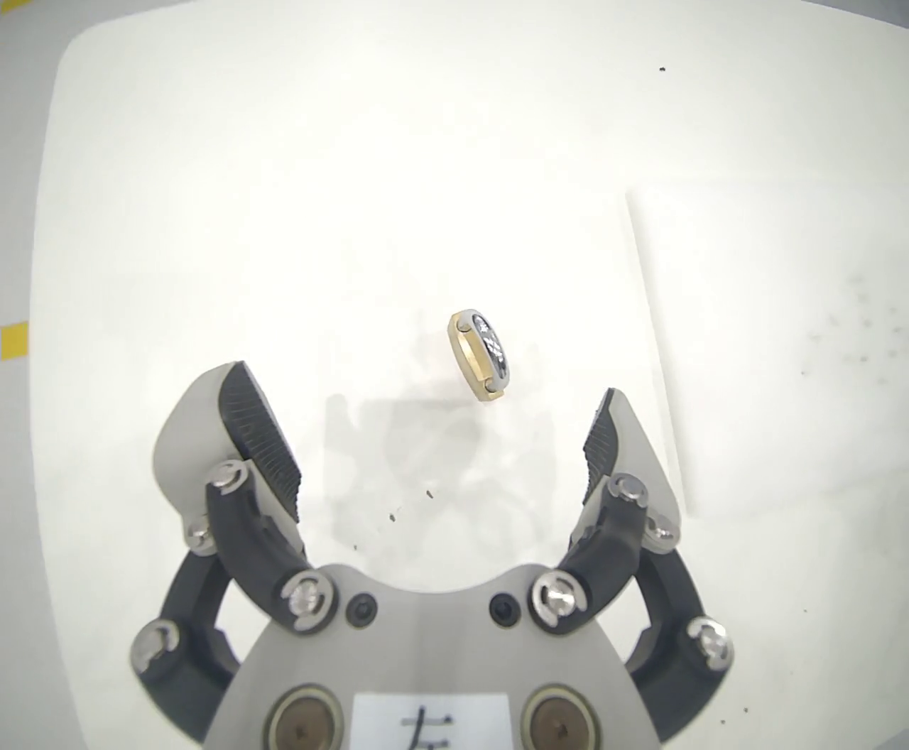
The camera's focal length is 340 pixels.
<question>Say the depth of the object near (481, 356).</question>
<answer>I'd say 16.0cm.</answer>
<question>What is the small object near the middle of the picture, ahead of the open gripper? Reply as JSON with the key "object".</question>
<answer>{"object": "small gold and silver metallic item with rounded ends"}</answer>
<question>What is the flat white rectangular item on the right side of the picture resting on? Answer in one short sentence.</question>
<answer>It is resting on the white table surface.</answer>
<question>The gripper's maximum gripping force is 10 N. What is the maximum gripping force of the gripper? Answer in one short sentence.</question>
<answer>The gripper's maximum gripping force is 10 N.</answer>
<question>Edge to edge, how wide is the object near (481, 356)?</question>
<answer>My estimate is 2.3cm.</answer>
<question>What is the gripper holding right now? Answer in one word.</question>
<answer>Nothing</answer>
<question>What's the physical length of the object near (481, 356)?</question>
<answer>Approximately 4.5cm.</answer>
